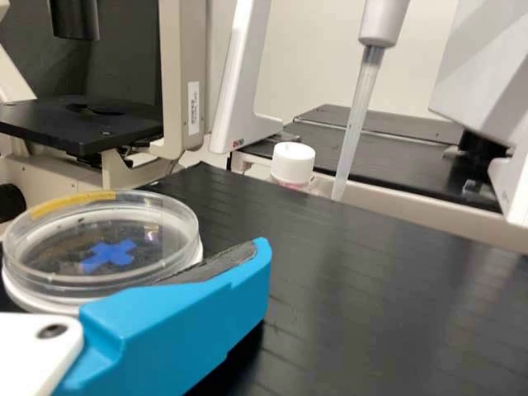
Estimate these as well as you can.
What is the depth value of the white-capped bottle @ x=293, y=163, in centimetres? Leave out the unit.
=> 33.8
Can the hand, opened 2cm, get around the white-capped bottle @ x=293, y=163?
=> nope
